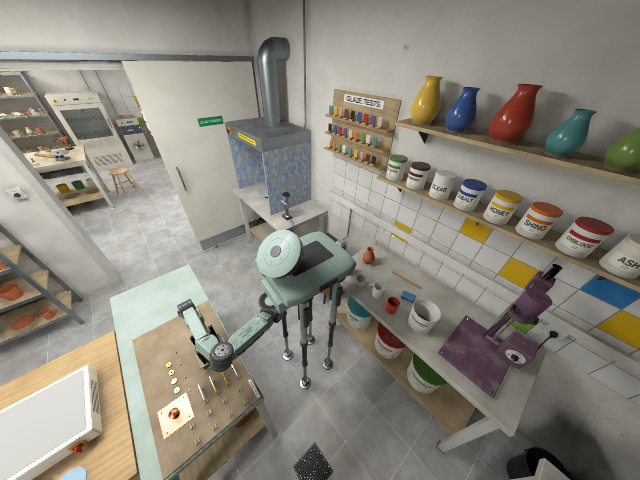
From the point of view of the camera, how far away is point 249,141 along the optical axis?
2.06 metres

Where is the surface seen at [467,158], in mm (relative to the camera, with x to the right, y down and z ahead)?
(836, -462, 1275)

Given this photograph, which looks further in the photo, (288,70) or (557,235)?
(288,70)

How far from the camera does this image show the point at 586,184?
97.4 cm

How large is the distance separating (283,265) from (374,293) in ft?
2.73

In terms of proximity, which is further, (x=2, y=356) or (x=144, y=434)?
(x=2, y=356)

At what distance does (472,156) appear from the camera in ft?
4.11

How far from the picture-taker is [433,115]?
1206mm

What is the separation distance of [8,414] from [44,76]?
21.092ft

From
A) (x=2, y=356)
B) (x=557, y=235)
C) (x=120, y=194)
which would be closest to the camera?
(x=557, y=235)

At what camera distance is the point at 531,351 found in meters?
1.19

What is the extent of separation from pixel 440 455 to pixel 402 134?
227.4cm

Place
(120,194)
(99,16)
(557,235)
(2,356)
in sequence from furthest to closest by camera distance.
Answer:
(120,194) → (2,356) → (99,16) → (557,235)

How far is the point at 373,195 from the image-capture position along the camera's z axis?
190.3 centimetres

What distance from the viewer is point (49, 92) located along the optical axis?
4425mm

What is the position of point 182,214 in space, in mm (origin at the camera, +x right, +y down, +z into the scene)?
(-2362, -438, 3863)

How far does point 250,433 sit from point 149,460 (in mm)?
541

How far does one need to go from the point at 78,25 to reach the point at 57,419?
2.49 metres

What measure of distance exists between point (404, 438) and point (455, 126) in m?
2.12

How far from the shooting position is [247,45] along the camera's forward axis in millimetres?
2337

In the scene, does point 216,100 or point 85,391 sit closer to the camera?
point 85,391

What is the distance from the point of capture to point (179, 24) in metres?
1.95

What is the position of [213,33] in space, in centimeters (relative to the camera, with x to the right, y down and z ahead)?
(-100.4, -194.6, 212.0)
